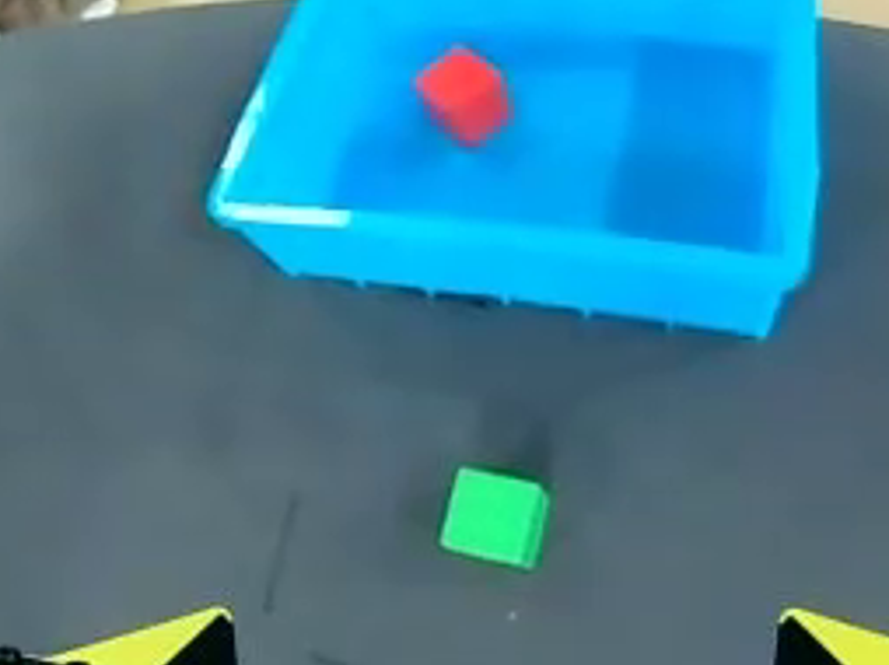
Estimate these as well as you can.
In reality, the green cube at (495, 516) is 4cm wide.
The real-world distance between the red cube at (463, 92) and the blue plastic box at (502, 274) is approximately 10cm.
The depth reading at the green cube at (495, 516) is 26cm.
